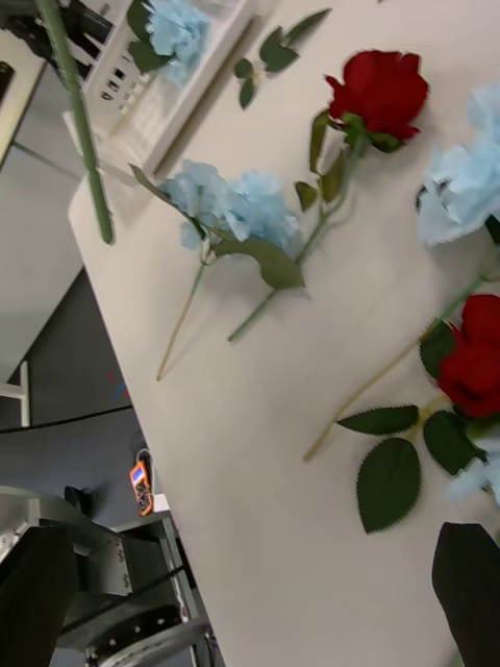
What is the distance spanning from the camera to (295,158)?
481mm

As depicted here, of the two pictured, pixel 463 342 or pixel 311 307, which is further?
pixel 311 307

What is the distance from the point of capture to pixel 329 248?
0.406 meters

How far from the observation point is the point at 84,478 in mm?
2134

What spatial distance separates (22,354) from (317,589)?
11.314 feet

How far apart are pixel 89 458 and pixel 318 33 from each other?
2.156 meters

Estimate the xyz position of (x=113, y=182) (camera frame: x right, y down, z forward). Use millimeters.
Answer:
(-278, -321, 861)

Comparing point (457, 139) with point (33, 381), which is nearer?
point (457, 139)

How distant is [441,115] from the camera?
36.1 centimetres

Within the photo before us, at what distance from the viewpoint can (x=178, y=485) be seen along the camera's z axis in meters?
0.461

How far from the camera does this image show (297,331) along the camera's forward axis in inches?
15.92

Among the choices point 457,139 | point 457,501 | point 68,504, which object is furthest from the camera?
point 68,504

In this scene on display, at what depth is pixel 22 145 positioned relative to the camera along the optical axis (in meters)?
2.151

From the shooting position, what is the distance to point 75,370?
8.466 feet

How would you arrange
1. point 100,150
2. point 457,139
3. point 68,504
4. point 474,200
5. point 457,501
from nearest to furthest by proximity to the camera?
point 474,200, point 457,501, point 457,139, point 68,504, point 100,150

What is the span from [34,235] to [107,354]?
993 mm

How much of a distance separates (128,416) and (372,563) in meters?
1.862

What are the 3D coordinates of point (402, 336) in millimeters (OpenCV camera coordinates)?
(127, 1, 329)

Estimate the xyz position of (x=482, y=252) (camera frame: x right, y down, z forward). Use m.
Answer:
(0.178, -0.061, 0.303)

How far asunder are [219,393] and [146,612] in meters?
0.373

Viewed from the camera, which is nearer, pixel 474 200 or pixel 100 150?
pixel 474 200

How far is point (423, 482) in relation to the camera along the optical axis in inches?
11.32

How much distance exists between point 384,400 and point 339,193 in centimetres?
21.8
